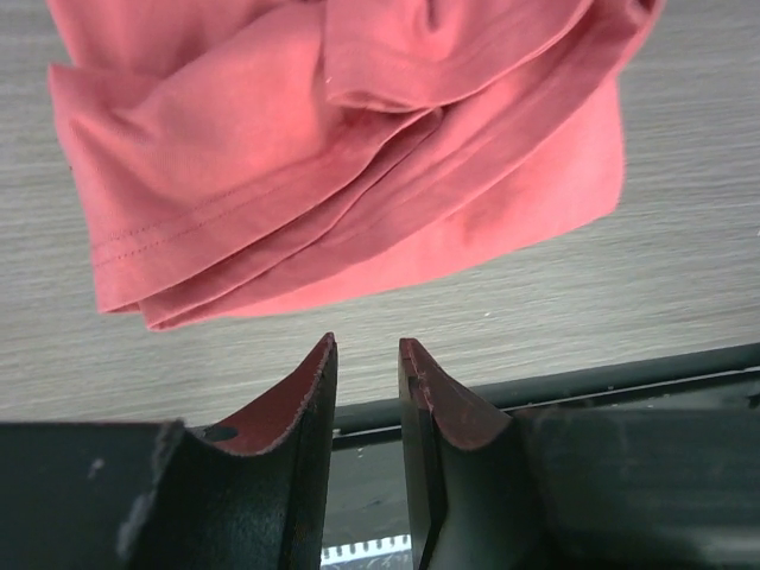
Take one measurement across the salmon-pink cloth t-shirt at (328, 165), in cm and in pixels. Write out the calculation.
Physical span ~ 24.1 cm
Endpoints: (70, 165), (622, 165)
Apparent span = 622 - 70 = 552 px
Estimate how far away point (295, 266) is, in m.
0.186
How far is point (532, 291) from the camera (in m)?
0.296
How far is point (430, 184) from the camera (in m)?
0.182
